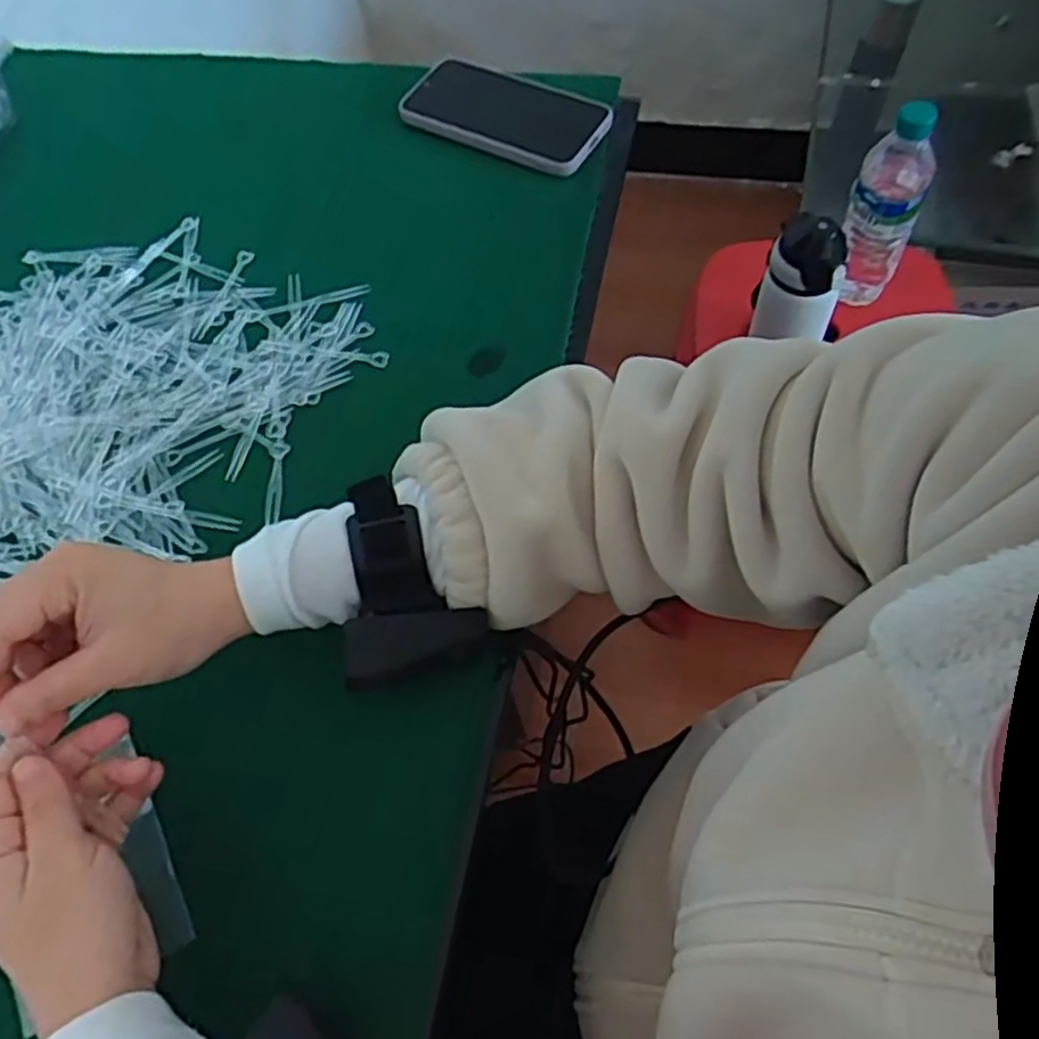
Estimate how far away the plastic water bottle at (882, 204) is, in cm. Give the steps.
Edge pixels: (924, 100), (844, 305)
True span across the line of sight ~ 22.2 cm
Span in pixels = sqrt((924 - 844)**2 + (305 - 100)**2) = 220 px
Focal length ~ 810 px
Depth = focal length * true span / span in pixels = 810 * 22.2 / 220 = 81.7 cm
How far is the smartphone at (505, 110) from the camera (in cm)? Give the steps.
Edge pixels: (412, 86), (598, 146)
True span across the line of sight ~ 15.2 cm
Span in pixels = sqrt((598 - 412)**2 + (146 - 86)**2) = 195 px
Depth = focal length * true span / span in pixels = 810 * 15.2 / 195 = 63.1 cm
